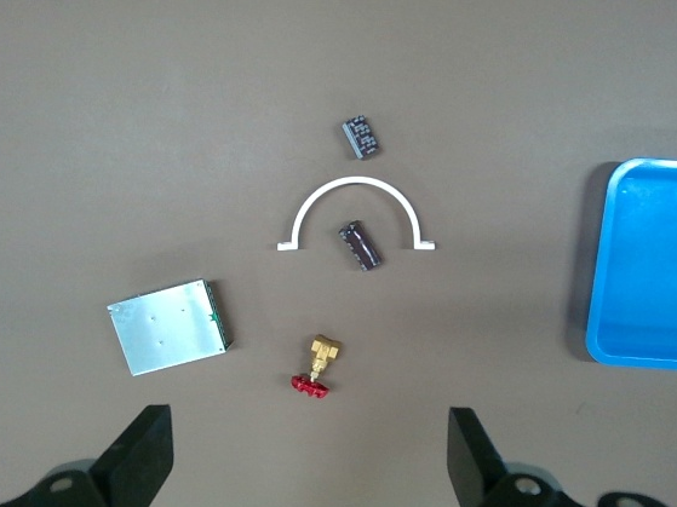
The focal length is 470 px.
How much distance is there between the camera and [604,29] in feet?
1.878

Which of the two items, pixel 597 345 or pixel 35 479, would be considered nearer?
pixel 597 345

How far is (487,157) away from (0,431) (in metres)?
0.770

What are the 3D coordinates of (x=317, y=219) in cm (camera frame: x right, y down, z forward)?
(-2.7, -4.4, 61.2)

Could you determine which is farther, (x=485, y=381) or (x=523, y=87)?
(x=485, y=381)

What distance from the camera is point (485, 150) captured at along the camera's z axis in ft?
1.954

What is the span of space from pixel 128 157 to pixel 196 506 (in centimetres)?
49.9

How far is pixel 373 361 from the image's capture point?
63.7 centimetres

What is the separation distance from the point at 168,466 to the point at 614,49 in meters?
0.664

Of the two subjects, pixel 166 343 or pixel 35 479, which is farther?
pixel 35 479

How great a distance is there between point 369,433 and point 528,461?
227 mm

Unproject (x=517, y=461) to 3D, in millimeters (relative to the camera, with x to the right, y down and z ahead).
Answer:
(252, 293, 653)

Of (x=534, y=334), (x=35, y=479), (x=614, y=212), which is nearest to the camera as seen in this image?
(x=614, y=212)

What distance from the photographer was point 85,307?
634 mm

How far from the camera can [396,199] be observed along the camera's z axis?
605 mm

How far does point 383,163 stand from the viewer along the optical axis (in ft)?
1.969

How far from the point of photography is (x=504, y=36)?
0.576 meters

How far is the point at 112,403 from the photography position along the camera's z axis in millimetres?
653

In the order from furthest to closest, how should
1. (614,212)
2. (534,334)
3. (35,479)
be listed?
(35,479)
(534,334)
(614,212)

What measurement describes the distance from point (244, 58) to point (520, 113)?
353 mm

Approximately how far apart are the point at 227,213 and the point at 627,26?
0.551m

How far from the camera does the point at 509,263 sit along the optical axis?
2.018 ft

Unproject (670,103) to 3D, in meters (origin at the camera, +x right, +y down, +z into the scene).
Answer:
(0.416, -0.188, 0.583)
